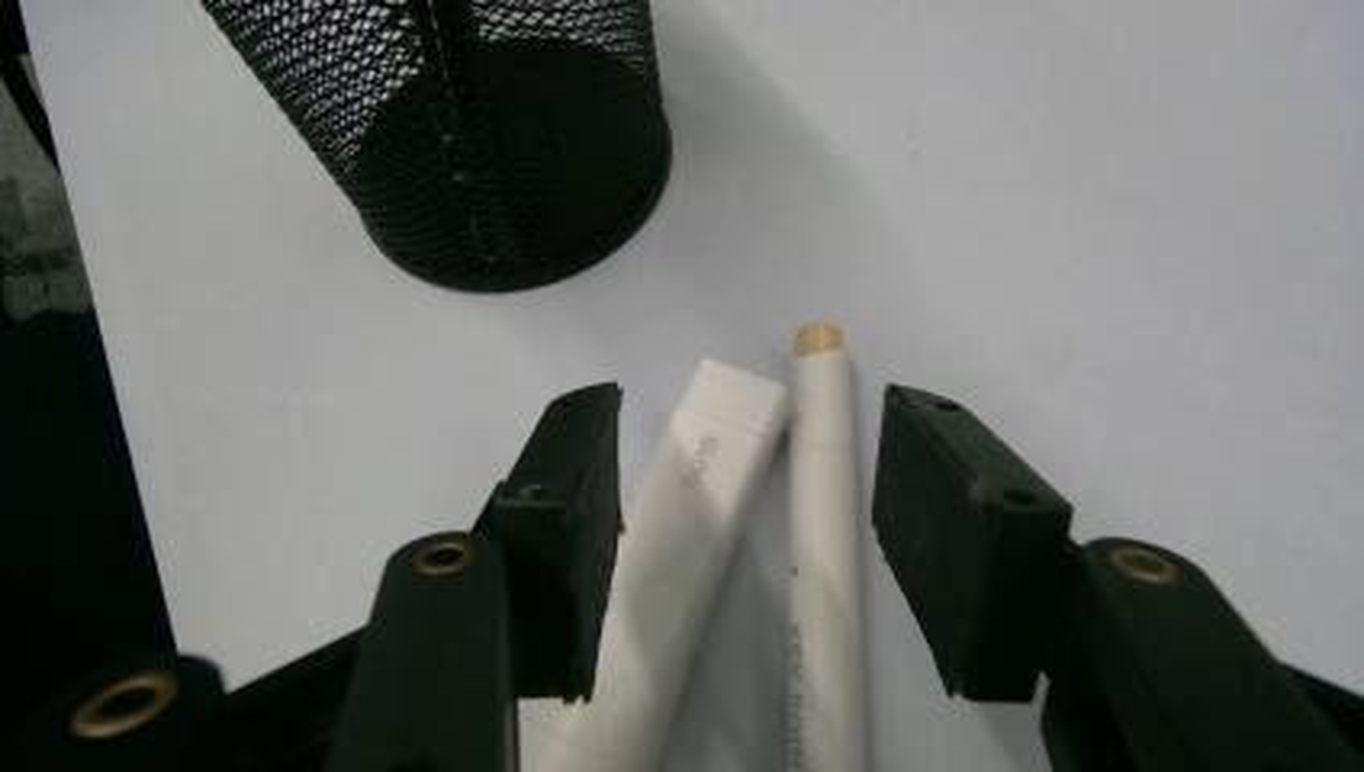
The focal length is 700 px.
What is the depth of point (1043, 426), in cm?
14.4
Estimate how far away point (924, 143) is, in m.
0.179
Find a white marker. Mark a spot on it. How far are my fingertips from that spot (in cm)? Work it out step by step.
Where the fingertips would meet: pixel (735, 439), depth ≈ 11.2 cm
White marker: pixel (825, 532), depth ≈ 12.8 cm
Forward = object depth - fingertip depth = 12.8 - 11.2 = 1.6 cm
Right of the fingertips ≈ 1.8 cm
Down from the fingertips ≈ 1.8 cm
Straight-line distance = sqrt(forward^2 + right^2 + down^2) = sqrt(1.6^2 + 1.8^2 + 1.8^2) = 3.0 cm
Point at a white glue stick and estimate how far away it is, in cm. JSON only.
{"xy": [693, 516], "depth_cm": 12.1}
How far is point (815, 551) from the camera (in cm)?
12.6
